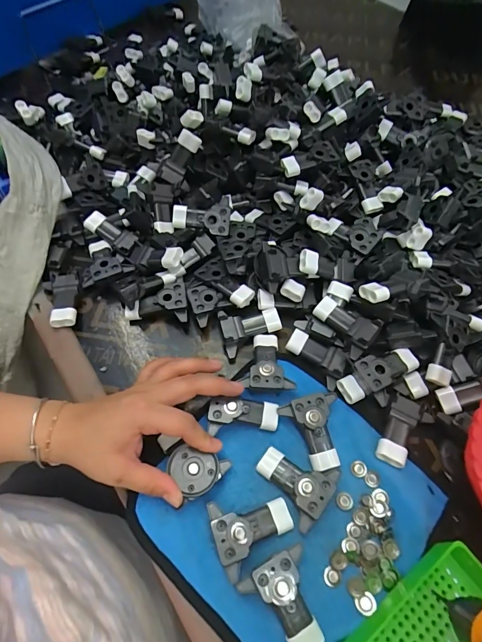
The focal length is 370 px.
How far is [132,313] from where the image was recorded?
404mm

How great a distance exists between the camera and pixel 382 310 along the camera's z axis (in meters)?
0.371

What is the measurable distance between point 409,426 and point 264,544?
167mm

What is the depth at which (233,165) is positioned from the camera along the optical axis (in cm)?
46.3

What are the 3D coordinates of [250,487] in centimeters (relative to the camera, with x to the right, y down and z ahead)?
(0.8, 14.8, 33.0)

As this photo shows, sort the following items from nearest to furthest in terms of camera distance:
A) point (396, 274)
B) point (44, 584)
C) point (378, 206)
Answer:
point (44, 584) → point (396, 274) → point (378, 206)

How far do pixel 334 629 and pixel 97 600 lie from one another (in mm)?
180

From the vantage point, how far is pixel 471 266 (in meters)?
0.400

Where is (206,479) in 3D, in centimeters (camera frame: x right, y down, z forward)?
(-2.9, 13.3, 31.0)

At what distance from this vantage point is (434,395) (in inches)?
14.32

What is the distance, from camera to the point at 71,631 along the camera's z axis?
0.247m

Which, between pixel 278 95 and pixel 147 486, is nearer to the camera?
pixel 147 486

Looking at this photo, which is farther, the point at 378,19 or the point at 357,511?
the point at 378,19

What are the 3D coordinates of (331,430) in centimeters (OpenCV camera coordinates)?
(8.6, 10.4, 35.2)

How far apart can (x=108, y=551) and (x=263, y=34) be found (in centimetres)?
65.0

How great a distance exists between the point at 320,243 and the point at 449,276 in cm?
14.6

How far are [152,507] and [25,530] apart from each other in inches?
4.04

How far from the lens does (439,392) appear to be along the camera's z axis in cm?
35.9

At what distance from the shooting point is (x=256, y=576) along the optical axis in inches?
10.93

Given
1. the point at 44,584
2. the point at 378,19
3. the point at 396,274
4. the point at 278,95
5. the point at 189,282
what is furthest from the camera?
the point at 378,19

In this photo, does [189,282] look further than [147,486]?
Yes

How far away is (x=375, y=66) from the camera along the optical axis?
0.688m

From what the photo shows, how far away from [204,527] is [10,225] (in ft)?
1.199
